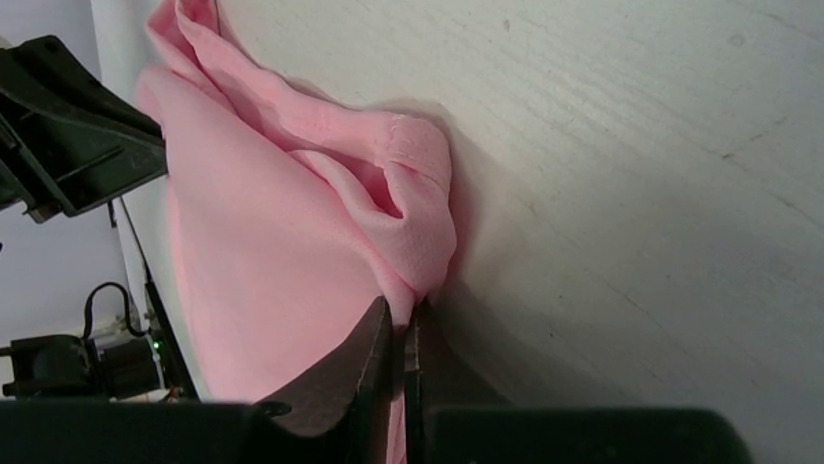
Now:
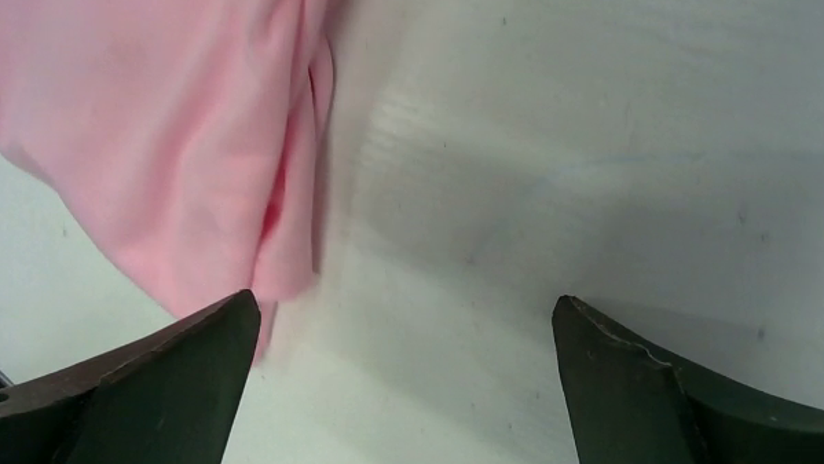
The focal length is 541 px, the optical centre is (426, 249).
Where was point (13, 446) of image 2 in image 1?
on the gripper
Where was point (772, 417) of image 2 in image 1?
on the gripper
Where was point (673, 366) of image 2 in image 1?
on the gripper
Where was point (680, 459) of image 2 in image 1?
on the gripper
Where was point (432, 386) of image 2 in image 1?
out of view
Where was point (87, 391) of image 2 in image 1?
on the gripper
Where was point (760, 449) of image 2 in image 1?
on the gripper
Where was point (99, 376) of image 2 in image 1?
on the gripper
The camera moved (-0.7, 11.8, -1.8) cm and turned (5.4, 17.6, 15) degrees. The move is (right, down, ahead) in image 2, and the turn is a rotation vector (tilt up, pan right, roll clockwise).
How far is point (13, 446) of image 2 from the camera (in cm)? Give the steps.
In image 1: it moves with the camera, so can't triangulate
Estimated depth: about 6.2 cm
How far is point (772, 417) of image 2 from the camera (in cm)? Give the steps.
In image 1: it moves with the camera, so can't triangulate
Estimated depth: about 7.1 cm
